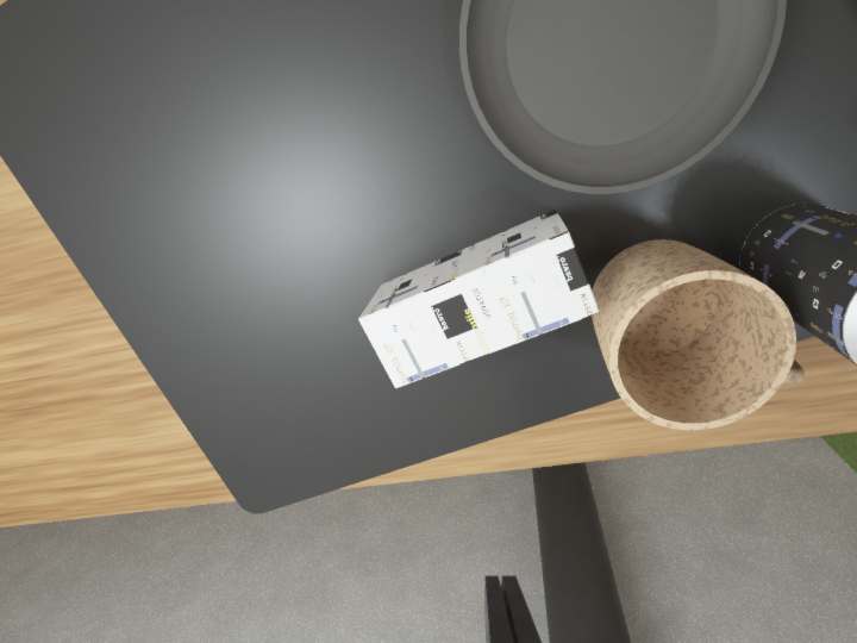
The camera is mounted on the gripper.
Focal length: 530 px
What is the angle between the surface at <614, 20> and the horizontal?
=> 0°
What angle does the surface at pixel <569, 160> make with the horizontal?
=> 28°
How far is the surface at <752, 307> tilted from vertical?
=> 2°
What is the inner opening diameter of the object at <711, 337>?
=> 8.6 cm
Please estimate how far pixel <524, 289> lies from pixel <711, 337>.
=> 14.9 cm
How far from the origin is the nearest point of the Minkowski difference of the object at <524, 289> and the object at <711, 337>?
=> 0.6 cm
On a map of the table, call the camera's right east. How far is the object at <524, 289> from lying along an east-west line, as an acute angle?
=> 25°
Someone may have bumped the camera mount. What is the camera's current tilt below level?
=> 68°
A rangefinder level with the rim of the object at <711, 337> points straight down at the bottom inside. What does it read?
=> 8.5 cm
